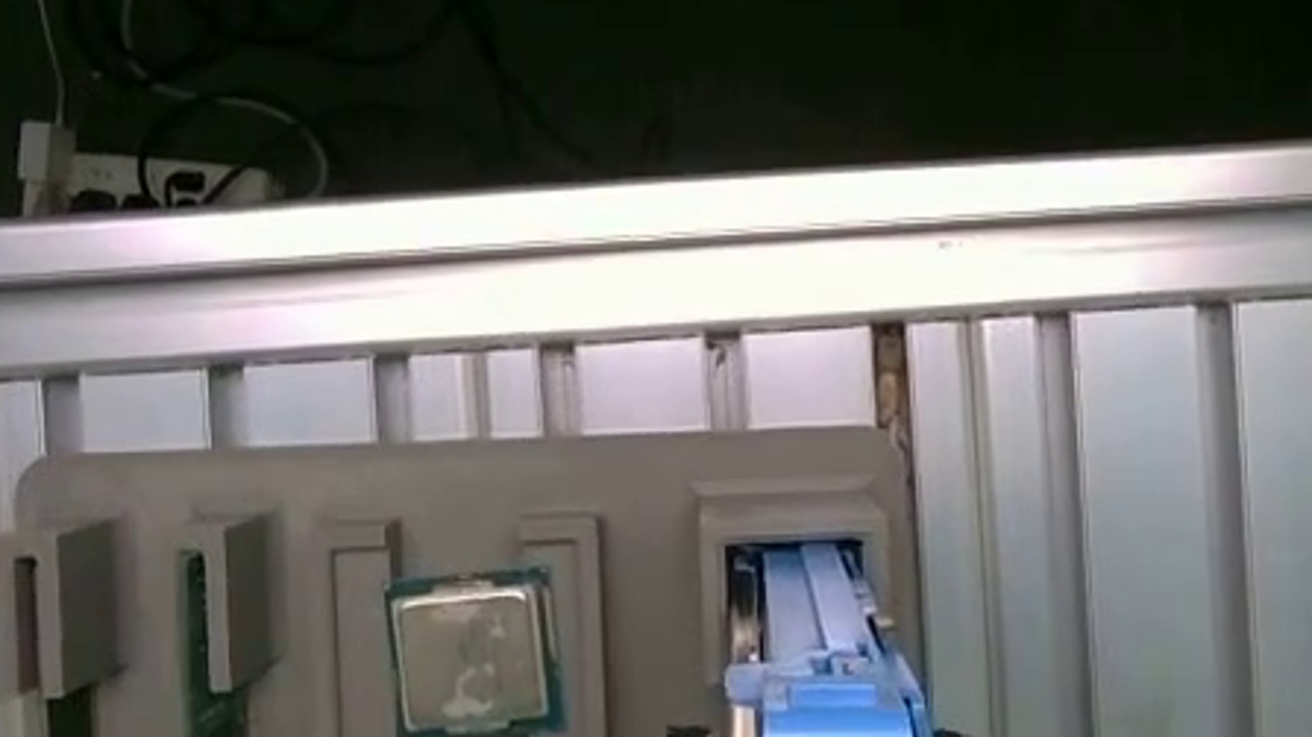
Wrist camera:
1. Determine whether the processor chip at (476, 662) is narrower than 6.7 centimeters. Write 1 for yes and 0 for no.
1
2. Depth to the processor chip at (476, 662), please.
26 centimeters
